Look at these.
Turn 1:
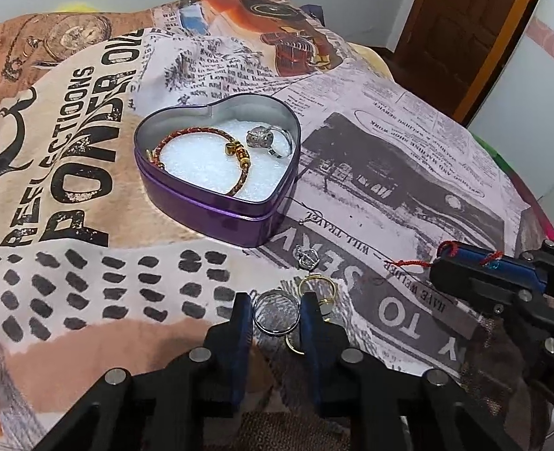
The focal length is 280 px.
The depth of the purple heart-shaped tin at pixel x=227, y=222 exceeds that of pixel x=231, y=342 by 5 centimeters.
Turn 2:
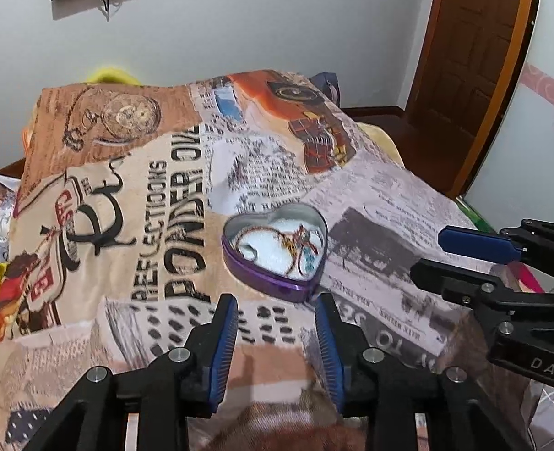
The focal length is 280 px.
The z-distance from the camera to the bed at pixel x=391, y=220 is 32 centimeters.
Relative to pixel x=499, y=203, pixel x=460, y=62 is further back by 38 centimeters.
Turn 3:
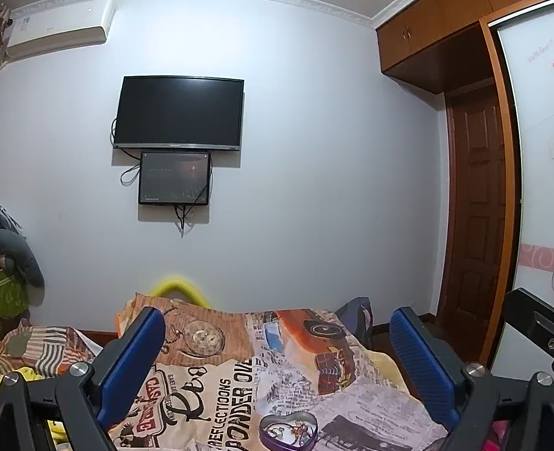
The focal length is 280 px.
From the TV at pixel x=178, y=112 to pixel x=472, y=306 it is 240 centimeters.
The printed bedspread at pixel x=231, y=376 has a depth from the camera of 55 centimeters.
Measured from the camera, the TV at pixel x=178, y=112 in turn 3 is 142 centimeters away.
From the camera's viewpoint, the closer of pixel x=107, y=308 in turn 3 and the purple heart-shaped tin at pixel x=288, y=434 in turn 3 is the purple heart-shaped tin at pixel x=288, y=434 in turn 3.
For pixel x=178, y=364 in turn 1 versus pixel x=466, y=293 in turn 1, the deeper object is pixel x=466, y=293 in turn 1.
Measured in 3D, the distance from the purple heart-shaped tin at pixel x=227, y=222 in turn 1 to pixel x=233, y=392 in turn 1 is 8 centimeters.
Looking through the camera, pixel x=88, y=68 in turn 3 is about 127 centimeters away.
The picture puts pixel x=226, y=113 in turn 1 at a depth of 18 centimeters.
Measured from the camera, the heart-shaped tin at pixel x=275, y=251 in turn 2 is 26 centimeters away.
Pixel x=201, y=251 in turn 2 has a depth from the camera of 26 centimeters.
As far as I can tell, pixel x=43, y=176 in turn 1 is 14 centimeters from the camera.
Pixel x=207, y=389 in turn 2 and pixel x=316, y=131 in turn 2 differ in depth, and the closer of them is pixel x=207, y=389 in turn 2.
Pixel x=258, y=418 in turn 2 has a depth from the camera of 14 centimeters.
